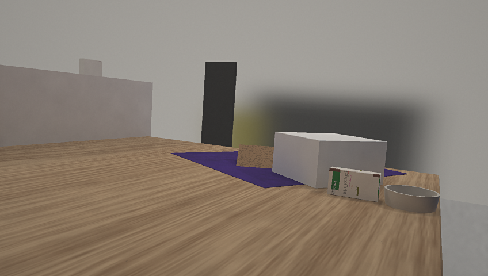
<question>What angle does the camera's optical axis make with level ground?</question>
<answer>5 deg.</answer>
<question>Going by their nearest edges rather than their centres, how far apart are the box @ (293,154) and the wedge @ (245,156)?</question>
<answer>1.6 cm.</answer>
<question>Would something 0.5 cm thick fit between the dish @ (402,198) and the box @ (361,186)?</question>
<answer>Yes.</answer>
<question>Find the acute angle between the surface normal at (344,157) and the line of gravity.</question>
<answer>90 deg.</answer>
